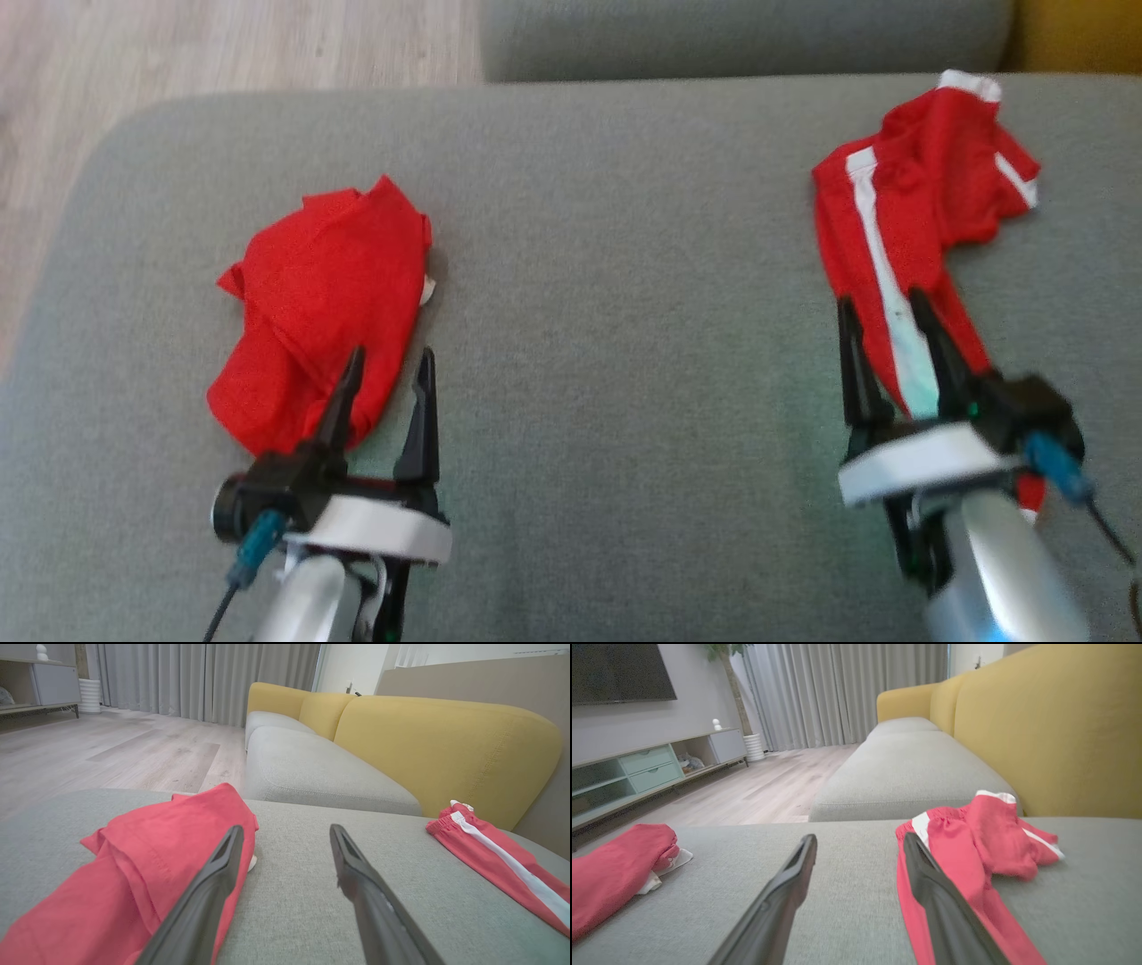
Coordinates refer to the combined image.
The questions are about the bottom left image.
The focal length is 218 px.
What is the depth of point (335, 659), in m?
2.476
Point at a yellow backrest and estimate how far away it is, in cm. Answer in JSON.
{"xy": [445, 756], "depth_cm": 70.9}
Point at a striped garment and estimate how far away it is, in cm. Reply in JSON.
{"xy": [489, 854], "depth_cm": 29.5}
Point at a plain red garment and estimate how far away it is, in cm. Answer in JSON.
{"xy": [147, 854], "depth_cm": 14.8}
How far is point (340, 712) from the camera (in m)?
1.554
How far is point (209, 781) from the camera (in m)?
1.336
